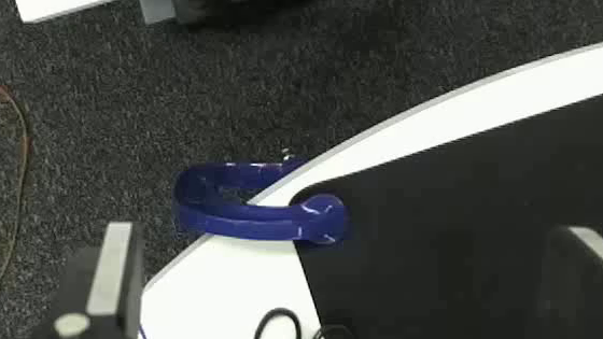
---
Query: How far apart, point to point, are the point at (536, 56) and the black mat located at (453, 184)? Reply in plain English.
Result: roughly 0.822 m
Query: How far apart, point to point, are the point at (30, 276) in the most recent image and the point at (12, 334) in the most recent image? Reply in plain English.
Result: Approximately 0.107 m.
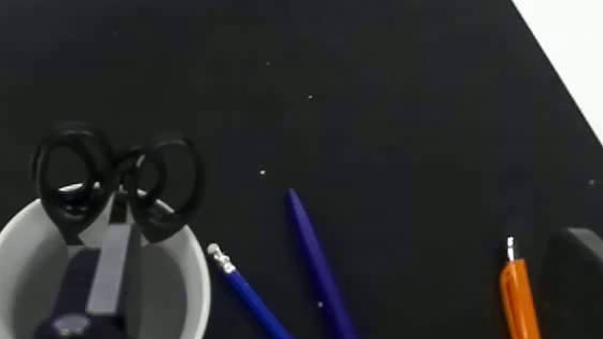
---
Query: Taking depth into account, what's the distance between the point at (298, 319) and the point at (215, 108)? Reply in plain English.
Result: That's roughly 0.126 m.
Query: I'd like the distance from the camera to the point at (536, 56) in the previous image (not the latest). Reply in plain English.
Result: 1.198 m, roughly.
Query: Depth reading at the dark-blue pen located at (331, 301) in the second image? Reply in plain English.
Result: Close to 0.383 m.
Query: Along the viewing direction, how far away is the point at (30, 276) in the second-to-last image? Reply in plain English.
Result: It's about 1.160 m away.
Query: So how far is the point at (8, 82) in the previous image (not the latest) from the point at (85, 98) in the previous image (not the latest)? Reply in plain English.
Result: That's roughly 0.124 m.
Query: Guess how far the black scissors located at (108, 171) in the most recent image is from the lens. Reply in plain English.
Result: It's about 0.261 m away.
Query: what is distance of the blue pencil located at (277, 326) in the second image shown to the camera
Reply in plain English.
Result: Maybe 0.375 m.
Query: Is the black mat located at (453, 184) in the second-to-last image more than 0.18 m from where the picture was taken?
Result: Yes.
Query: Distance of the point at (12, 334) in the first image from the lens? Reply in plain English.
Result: Maybe 1.173 m.
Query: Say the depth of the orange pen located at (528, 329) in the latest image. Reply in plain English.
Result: Somewhere near 0.400 m.
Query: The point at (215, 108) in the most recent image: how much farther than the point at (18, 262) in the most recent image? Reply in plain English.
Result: Around 0.135 m deeper.
